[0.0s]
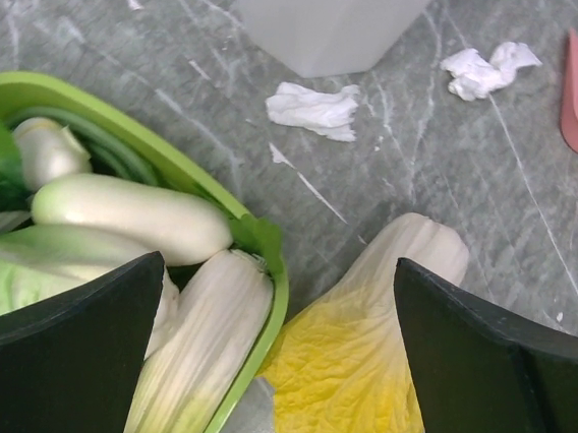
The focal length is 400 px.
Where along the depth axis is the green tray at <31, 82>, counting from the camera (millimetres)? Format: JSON {"result_mm": 275}
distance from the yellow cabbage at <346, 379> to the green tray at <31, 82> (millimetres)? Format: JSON {"result_mm": 291}
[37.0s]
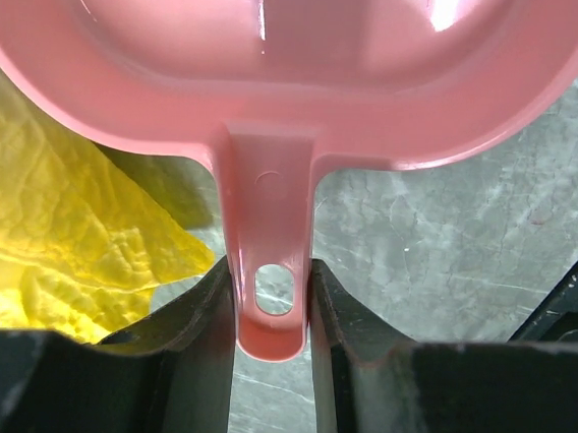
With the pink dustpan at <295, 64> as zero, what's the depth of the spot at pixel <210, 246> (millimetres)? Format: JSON {"result_mm": 101}
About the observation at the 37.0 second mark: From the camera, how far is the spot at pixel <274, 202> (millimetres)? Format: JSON {"result_mm": 113}
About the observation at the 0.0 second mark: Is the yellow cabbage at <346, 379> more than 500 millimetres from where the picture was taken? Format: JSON {"result": false}
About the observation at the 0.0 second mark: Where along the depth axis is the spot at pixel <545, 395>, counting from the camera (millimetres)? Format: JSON {"result_mm": 60}
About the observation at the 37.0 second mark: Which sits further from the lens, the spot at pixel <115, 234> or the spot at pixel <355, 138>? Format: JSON {"result": "spot at pixel <115, 234>"}
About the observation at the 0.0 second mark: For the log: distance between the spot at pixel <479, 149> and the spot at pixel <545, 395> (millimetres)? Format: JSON {"result_mm": 353}
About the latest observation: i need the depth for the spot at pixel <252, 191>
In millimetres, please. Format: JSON {"result_mm": 112}
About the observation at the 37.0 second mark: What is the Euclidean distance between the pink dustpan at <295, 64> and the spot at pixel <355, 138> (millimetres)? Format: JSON {"result_mm": 34}
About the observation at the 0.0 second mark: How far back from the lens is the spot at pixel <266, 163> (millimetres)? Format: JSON {"result_mm": 359}
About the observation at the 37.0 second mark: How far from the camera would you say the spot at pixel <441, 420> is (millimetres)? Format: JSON {"result_mm": 30}
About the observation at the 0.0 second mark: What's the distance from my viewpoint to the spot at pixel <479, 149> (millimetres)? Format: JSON {"result_mm": 371}
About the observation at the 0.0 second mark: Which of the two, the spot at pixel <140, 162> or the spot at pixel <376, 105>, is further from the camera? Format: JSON {"result": "spot at pixel <376, 105>"}
